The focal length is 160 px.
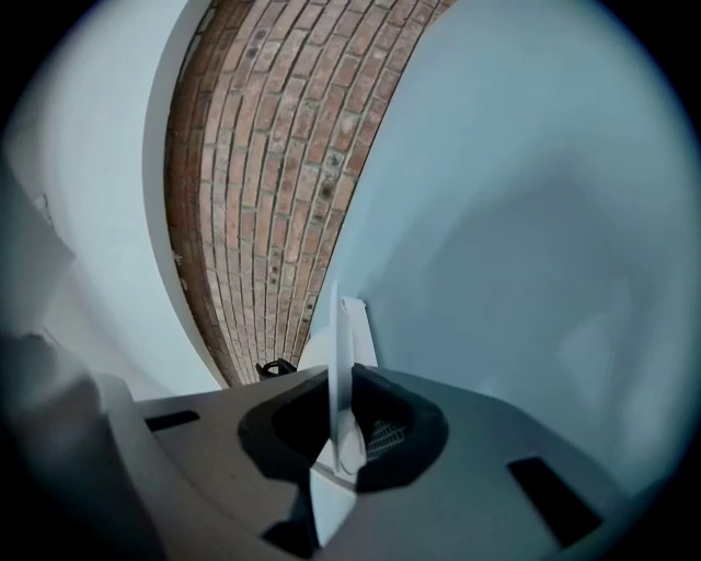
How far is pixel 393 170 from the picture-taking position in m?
0.236

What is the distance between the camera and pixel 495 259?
0.249 ft

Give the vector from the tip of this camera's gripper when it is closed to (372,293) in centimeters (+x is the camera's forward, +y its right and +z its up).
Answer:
(11.8, 3.7, 3.9)

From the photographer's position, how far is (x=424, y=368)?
0.110m

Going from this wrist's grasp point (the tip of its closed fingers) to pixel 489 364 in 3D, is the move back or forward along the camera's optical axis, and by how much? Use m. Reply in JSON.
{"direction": "back", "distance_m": 0.040}

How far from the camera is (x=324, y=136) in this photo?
1.262ft

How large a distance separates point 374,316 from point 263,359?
4.059ft

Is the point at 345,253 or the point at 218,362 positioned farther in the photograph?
the point at 218,362

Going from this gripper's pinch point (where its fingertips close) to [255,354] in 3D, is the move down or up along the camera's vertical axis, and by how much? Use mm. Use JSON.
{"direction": "down", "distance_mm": 460}

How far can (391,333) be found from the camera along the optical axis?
16.1 centimetres

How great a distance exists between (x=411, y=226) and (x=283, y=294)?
26.93 inches

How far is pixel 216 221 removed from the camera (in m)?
0.491

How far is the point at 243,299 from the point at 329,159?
2.328 feet

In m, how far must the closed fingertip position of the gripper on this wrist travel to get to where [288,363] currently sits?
0.743

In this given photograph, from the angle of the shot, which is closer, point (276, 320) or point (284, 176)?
point (284, 176)

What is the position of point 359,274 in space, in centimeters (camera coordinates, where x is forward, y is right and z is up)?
(29.0, 1.6, 1.5)

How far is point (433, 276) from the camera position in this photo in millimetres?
124

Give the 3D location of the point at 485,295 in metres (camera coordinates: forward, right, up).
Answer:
(0.079, 0.077, -0.007)

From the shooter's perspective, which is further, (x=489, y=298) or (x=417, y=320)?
(x=417, y=320)

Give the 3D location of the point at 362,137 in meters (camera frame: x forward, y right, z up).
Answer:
(0.395, 0.033, 0.430)

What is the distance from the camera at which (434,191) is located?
137mm

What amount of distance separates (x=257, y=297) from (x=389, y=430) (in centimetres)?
79.8

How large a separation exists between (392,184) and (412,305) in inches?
7.63

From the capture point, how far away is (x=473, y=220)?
3.67 inches

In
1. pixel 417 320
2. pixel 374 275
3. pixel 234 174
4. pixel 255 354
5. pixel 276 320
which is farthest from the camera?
pixel 255 354

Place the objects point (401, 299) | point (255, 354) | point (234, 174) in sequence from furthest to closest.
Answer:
1. point (255, 354)
2. point (234, 174)
3. point (401, 299)

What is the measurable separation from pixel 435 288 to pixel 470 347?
0.051m
